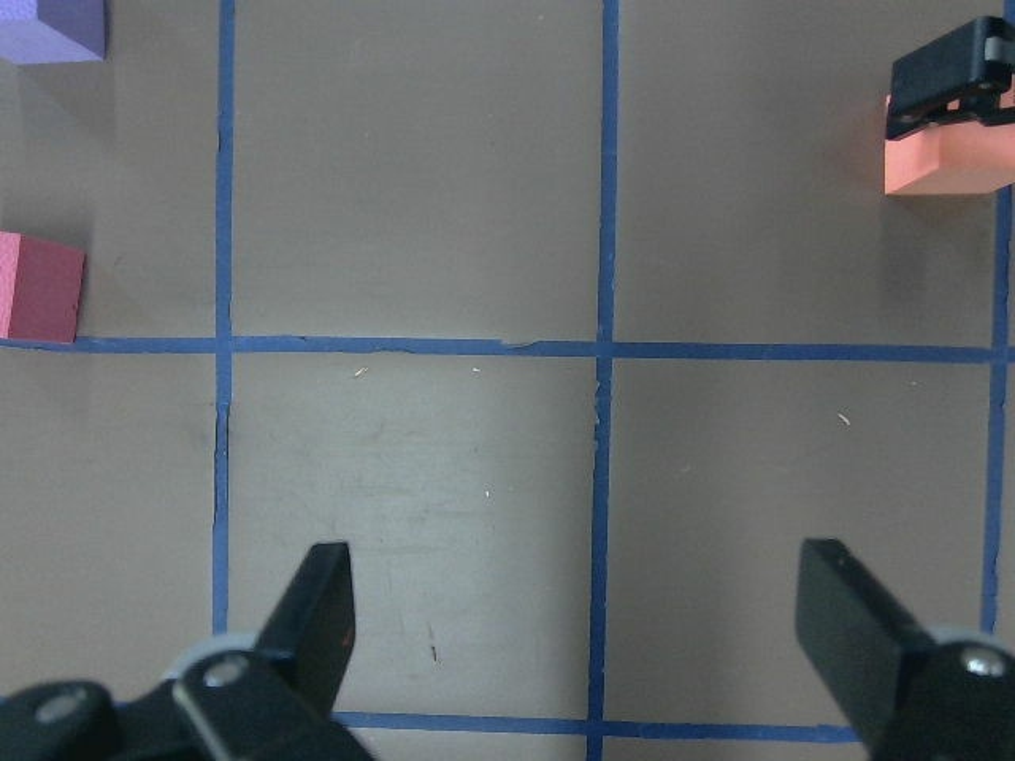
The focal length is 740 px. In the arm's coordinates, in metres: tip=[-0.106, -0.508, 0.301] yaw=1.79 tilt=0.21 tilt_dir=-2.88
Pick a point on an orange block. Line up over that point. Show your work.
Orange block: pixel (953, 159)
Spot straight below the gripper: (555, 440)
Offset right in the image ≈ 0.211 m
Offset up in the image ≈ 0.151 m
Image right, in the arm's axes = (cos(yaw), sin(yaw)) = (cos(1.79), sin(1.79)) = (-0.217, 0.976)
Image up, in the arm's axes = (-sin(yaw), cos(yaw)) = (-0.976, -0.217)
Move = offset right × image right + offset up × image up = 0.211 × (-0.217, 0.976) + 0.151 × (-0.976, -0.217) = (-0.193, 0.173) m
Target = tip + move = (-0.106, -0.508) + (-0.193, 0.173) = (-0.299, -0.335) m
Distance to move = √((-0.193)² + 0.173²) = 0.259 m
Already lined up (within 0.02 m)? 0.259 ≥ 0.02, so no
